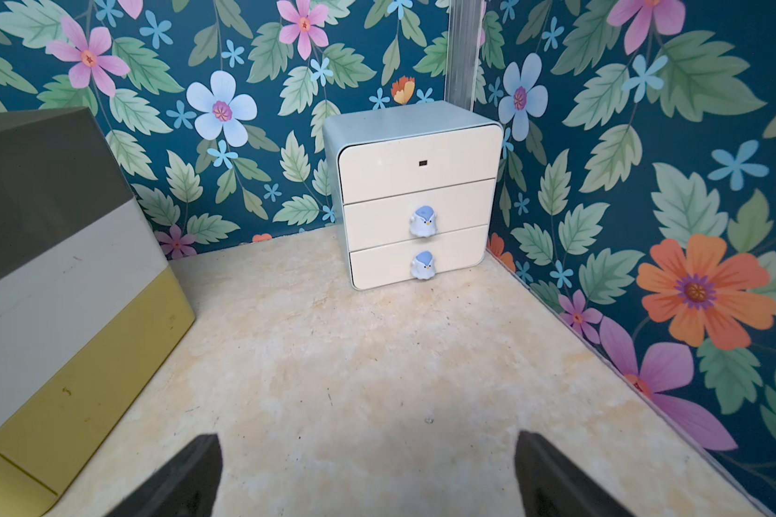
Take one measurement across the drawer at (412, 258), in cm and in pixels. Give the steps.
Real size ≈ 17.6 cm
Edges: (351, 272), (485, 243)
Size in the image = sqrt((485 - 351)^2 + (272 - 243)^2) = 137 px
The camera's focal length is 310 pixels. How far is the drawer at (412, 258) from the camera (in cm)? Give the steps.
Distance = focal length * real size / size in the image = 310 * 17.6 / 137 = 39.8 cm
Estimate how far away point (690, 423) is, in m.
0.259
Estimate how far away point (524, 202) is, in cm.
40.4
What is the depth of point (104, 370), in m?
0.255
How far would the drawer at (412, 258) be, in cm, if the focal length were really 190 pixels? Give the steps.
Distance = focal length * real size / size in the image = 190 * 17.6 / 137 = 24.4 cm
